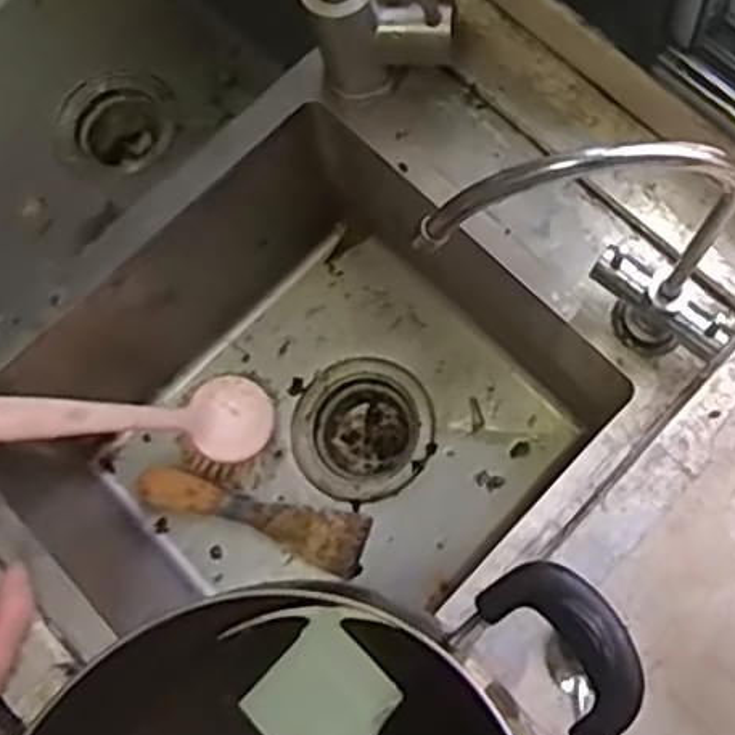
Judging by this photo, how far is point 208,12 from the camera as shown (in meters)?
0.936

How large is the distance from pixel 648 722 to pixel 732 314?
23.3 centimetres

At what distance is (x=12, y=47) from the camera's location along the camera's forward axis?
88.5 centimetres

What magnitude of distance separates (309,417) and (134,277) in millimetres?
191

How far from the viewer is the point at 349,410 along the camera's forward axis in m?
0.811

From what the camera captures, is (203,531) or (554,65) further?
(203,531)

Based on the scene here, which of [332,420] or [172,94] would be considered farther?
[172,94]

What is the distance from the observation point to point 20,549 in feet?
1.938

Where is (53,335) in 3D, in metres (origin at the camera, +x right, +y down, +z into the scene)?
(-0.195, -0.023, 0.629)

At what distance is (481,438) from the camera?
29.07 inches

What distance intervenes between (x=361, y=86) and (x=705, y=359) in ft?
0.921

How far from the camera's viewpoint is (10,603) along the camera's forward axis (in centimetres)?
56.1

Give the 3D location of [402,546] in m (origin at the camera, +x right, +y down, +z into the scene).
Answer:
(0.029, 0.132, 0.731)

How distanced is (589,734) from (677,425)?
0.662ft

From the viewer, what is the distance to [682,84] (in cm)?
52.5

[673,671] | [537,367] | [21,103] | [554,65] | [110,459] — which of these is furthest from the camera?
[21,103]

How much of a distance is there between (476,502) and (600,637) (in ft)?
1.130

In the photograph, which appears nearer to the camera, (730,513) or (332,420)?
(730,513)

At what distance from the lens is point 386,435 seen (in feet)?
2.621

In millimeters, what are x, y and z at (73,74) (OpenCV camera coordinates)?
(-266, -268, 873)

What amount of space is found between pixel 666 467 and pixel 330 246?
36.4cm

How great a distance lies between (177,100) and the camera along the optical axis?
2.972ft

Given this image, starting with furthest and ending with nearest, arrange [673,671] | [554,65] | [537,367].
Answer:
[537,367], [554,65], [673,671]
